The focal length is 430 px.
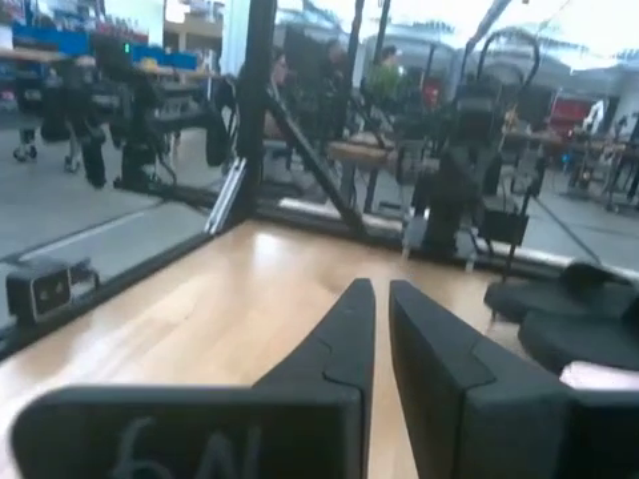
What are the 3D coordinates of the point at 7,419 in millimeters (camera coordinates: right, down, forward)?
(-220, 127, 311)

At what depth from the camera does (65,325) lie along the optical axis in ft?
1.416

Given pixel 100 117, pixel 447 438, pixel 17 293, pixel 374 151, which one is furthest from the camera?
pixel 374 151

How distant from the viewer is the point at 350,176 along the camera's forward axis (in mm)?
2083

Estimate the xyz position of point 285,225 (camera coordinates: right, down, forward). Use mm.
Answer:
(-61, -26, 801)

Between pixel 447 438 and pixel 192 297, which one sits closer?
pixel 447 438

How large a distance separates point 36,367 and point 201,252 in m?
0.295

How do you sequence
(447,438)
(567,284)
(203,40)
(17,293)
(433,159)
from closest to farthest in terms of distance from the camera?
(447,438)
(17,293)
(567,284)
(433,159)
(203,40)

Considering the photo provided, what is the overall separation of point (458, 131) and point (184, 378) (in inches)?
17.09

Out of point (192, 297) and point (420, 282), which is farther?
point (420, 282)

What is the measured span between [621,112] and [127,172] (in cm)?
432.3

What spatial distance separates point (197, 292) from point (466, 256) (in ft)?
1.425

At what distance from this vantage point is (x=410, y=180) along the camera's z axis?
0.581 metres

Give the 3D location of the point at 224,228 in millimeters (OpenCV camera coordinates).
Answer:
(-161, -20, 743)

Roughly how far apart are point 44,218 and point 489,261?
2827 millimetres

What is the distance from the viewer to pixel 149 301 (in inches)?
19.18

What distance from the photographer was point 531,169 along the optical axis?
54.2 centimetres

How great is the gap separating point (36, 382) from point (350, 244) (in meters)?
0.503

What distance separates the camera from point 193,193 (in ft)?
2.867

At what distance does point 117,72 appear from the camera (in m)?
0.755

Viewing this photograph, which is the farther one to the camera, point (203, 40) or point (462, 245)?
point (203, 40)

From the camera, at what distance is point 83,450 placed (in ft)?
0.131

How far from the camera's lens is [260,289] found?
0.548 m
